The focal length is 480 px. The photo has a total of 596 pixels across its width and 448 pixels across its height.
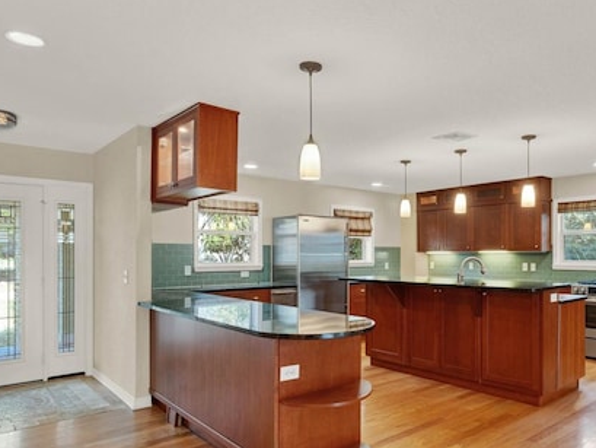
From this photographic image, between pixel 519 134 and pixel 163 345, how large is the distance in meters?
3.56

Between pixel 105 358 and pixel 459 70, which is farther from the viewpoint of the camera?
pixel 105 358

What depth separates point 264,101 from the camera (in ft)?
11.4

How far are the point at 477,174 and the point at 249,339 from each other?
451cm

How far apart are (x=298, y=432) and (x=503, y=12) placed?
2.38m

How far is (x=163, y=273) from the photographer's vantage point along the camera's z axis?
19.3ft

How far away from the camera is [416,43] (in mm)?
2441

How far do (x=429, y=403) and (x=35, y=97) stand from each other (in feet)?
12.5

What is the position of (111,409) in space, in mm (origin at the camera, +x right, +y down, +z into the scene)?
(-1531, 1542, 4086)

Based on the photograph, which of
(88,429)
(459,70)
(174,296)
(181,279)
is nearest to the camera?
(459,70)

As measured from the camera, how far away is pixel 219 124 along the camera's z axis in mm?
3560

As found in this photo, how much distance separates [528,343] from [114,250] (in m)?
3.83

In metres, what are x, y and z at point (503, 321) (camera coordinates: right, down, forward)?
(1.85, 0.88, 4.07)

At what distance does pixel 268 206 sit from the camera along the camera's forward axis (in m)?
6.78

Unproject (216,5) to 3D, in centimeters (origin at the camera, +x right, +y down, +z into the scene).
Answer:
(-34, -94, 217)

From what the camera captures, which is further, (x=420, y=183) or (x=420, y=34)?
(x=420, y=183)

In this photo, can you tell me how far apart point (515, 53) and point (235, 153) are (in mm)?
2003

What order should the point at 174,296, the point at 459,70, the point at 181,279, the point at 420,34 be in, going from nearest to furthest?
1. the point at 420,34
2. the point at 459,70
3. the point at 174,296
4. the point at 181,279

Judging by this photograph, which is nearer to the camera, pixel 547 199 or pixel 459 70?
pixel 459 70

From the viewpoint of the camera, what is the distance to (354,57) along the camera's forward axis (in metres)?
2.65

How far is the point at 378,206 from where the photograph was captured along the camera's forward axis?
8119 mm

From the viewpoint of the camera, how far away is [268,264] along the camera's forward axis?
678 cm

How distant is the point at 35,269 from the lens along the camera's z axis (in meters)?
5.06
